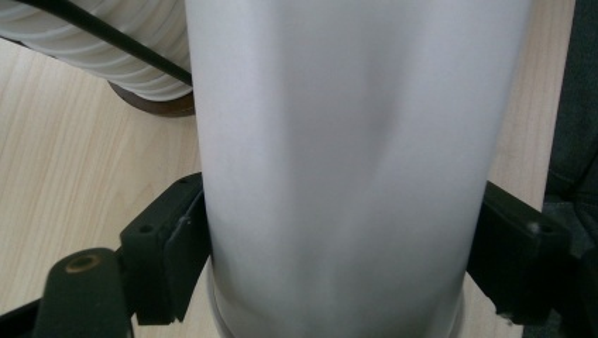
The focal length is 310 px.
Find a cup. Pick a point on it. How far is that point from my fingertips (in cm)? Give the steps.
Where the fingertips would meet: pixel (325, 189), depth ~ 11.4 cm
Cup: pixel (339, 169), depth ~ 5.2 cm
Ahead = object depth - fingertip depth = 5.2 - 11.4 = -6.2 cm
Right of the fingertips ~ -0.3 cm
Down from the fingertips ~ -0.7 cm
Total distance = sqrt(ahead**2 + right**2 + down**2) = sqrt((-6.2)**2 + (-0.3)**2 + (-0.7)**2) = 6.2 cm
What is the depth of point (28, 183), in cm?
21.8
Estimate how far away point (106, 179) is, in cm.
21.0
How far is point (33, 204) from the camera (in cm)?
21.6
